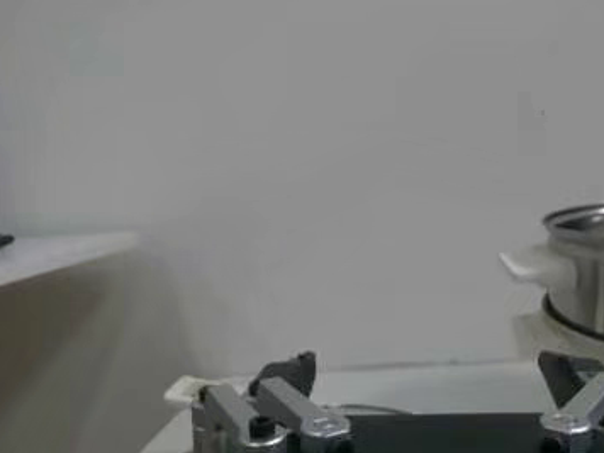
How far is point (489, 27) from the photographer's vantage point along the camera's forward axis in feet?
2.13

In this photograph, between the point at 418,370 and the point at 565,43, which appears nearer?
the point at 565,43

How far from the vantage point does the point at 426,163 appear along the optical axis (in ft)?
2.27

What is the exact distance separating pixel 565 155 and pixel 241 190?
1.364 feet

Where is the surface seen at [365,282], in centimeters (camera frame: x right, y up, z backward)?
(8.6, -7.4, -73.2)

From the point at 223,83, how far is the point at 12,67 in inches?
10.69

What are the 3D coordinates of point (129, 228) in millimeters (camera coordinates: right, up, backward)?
(-221, -2, -783)

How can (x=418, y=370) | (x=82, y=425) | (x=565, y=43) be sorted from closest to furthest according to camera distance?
(x=565, y=43) → (x=418, y=370) → (x=82, y=425)

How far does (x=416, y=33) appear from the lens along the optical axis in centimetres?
67.0

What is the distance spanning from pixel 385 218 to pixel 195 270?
26.3cm

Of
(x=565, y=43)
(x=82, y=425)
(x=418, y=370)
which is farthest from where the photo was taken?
(x=82, y=425)

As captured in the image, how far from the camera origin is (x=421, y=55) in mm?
672

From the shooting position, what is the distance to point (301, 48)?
0.70 m

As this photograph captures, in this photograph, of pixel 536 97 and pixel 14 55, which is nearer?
pixel 536 97

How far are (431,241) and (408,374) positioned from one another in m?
0.17

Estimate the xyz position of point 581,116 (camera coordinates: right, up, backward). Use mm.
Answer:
(344, 137, -643)

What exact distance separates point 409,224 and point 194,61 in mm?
339

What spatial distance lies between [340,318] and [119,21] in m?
0.47

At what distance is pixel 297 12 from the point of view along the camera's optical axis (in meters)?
0.70

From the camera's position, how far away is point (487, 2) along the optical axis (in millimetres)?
647

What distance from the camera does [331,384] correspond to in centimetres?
71.4

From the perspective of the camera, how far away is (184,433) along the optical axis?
635 millimetres

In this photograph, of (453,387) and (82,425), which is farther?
(82,425)
